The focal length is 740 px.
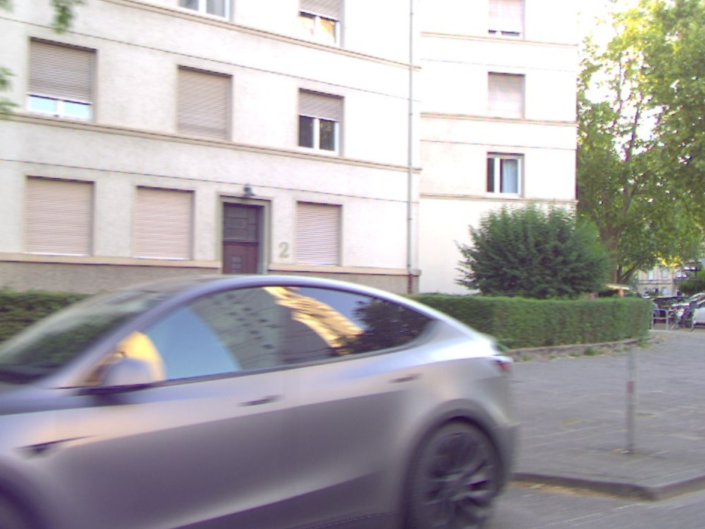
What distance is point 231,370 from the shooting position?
3.74 m

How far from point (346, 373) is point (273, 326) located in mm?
510

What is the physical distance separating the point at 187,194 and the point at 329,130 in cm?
538

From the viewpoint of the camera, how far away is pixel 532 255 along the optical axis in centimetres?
2057

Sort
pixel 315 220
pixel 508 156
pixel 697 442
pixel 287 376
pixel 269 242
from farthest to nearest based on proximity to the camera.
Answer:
1. pixel 508 156
2. pixel 315 220
3. pixel 269 242
4. pixel 697 442
5. pixel 287 376

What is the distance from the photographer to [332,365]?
13.5ft

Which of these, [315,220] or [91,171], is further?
[315,220]

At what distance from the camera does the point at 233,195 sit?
19.1m

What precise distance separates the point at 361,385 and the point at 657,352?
573 inches

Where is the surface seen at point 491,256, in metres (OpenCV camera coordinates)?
(3.66, -0.20, 20.98)

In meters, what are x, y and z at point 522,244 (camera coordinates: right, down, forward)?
(4.35, -0.49, 20.42)

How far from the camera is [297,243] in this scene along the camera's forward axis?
20.6 metres

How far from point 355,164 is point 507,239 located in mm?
4679

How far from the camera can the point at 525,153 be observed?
30.7m

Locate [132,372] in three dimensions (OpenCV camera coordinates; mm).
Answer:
(-993, 467, 3218)

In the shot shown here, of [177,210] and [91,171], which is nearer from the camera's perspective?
[91,171]

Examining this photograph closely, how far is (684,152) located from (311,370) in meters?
38.9

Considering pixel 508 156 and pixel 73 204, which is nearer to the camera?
pixel 73 204

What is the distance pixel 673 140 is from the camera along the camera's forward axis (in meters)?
40.0

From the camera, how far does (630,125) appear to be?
59159 millimetres

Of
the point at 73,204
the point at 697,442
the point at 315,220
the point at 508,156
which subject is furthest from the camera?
the point at 508,156

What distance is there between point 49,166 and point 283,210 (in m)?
6.52

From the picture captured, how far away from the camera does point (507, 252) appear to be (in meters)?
20.4
